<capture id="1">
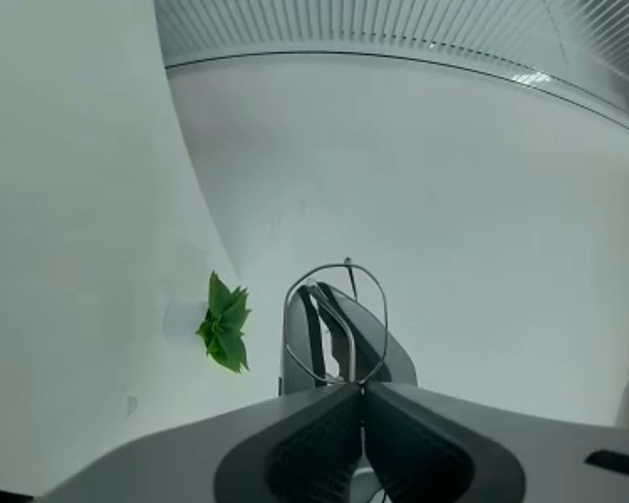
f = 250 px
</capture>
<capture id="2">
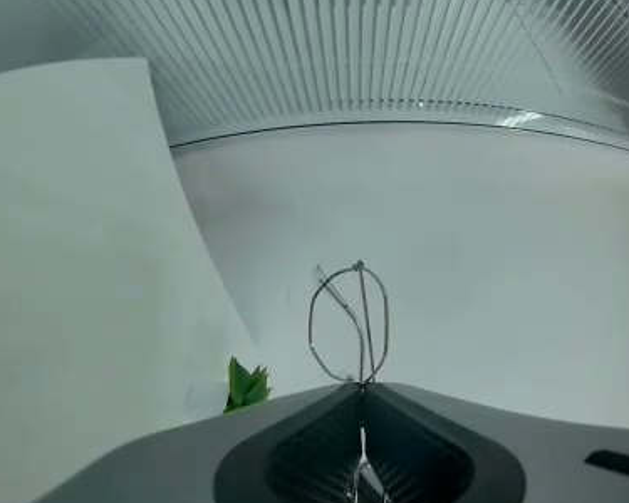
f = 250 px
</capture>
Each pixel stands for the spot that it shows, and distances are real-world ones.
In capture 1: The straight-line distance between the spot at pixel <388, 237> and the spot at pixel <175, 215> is fifty-two centimetres.
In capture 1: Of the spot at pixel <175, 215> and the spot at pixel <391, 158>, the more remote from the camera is the spot at pixel <391, 158>.
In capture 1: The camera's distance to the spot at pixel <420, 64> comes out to forty-seven centimetres.
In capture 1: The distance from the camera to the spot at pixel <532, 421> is five centimetres.
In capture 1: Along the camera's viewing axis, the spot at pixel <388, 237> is sixty-eight centimetres out.
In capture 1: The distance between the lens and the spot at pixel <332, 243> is seventy-one centimetres.
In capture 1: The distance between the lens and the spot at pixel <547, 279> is sixty-two centimetres.
